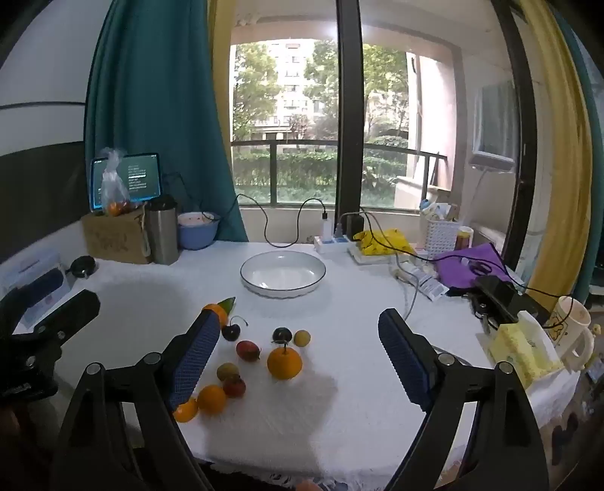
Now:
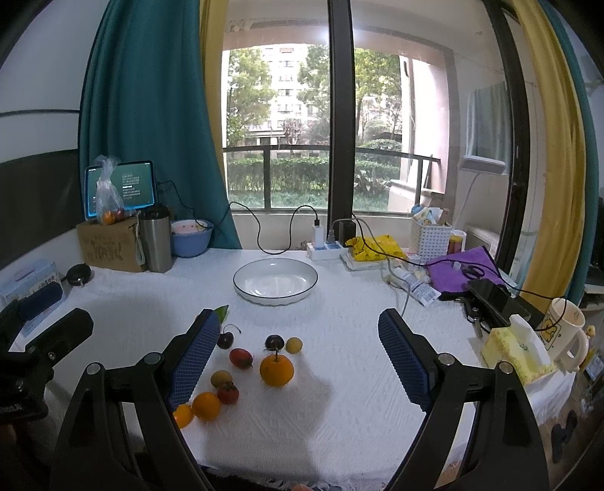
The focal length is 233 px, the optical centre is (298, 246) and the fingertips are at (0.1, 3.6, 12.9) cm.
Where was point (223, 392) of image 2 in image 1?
[229, 385]
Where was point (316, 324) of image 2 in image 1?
[325, 317]
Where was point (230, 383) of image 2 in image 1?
[236, 376]
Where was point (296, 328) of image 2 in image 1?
[304, 320]
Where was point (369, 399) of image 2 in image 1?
[379, 392]
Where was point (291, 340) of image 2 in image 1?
[300, 333]
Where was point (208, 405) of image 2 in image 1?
[213, 399]
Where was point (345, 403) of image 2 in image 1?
[354, 397]
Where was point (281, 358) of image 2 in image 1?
[289, 351]
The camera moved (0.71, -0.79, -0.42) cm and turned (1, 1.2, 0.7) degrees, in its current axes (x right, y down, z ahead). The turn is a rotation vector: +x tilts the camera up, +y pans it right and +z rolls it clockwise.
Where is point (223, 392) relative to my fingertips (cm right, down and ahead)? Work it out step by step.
Same point in image 1: (229, 385)
Lens distortion: too large to triangulate
Depth ~ 22.1 cm
Right of the camera ~ -8.7 cm
Down from the camera ~ 16.9 cm
Offset = (right, down, depth) - fingertips = (-8.7, 16.9, 22.1) - (0.1, 3.6, 12.9) = (-8.8, 13.3, 9.2) cm
Between the fingers? no
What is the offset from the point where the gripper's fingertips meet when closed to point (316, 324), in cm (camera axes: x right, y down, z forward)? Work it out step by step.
Same point in image 1: (325, 317)
Lens distortion: small
With the camera's turn undone = (325, 317) rotated by (-1, -1.2, -0.7) degrees = (321, 321)
Disparity in x = 321 - 316 = 5 px, too small to triangulate
Depth ~ 37.8 cm
Right of the camera ~ 3.0 cm
Down from the camera ~ 13.2 cm
Offset = (right, down, depth) - fingertips = (3.0, 13.2, 37.8) - (0.1, 3.6, 12.9) = (2.9, 9.6, 24.9) cm
Between the fingers? no
